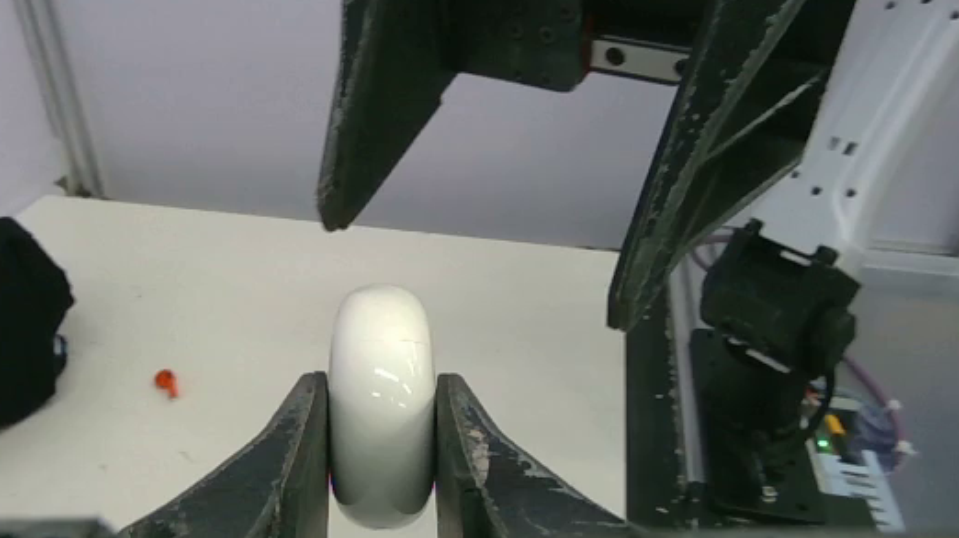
(1) Sanity check: how long is the white earbud really? In inches, please. Round it.
Solution: 2 in
